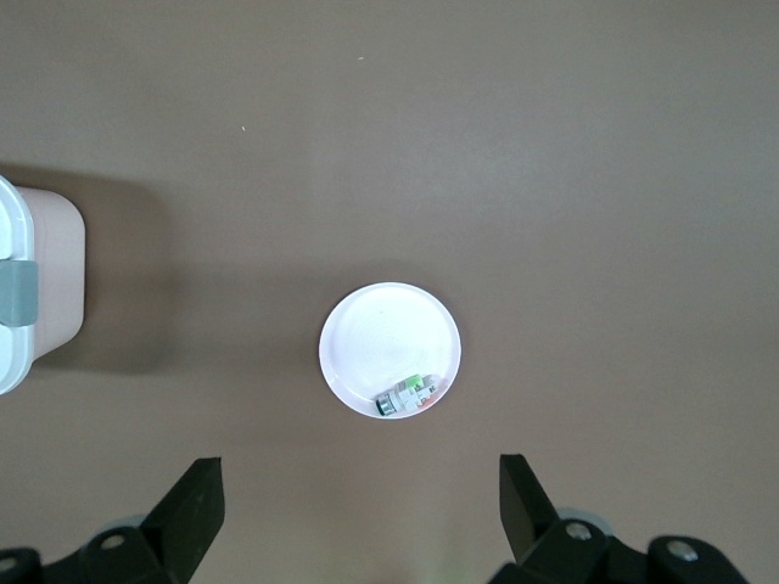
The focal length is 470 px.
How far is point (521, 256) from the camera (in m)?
0.616
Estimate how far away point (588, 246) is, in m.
0.615
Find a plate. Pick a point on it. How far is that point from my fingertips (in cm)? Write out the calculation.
Where the fingertips would meet: at (361, 465), depth ≈ 16.4 cm
Plate: at (391, 333), depth ≈ 62.7 cm
Forward = object depth − fingertip depth = 62.7 − 16.4 = 46.3 cm
Right of the fingertips ≈ 0.9 cm
Down from the fingertips ≈ -0.7 cm
Straight-line distance = √(forward² + right² + down²) = √(46.3² + 0.9² + (-0.7)²) = 46.3 cm
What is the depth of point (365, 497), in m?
0.666
